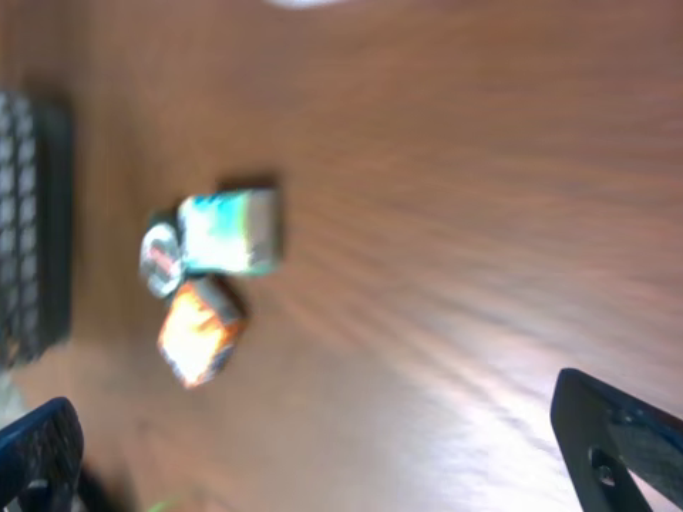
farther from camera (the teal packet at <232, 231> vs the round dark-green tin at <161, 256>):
The round dark-green tin
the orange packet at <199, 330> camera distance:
335 mm
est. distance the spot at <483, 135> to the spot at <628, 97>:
55 mm
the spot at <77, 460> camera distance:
91 mm
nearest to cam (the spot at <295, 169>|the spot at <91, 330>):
The spot at <295, 169>
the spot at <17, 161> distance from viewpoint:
479 mm
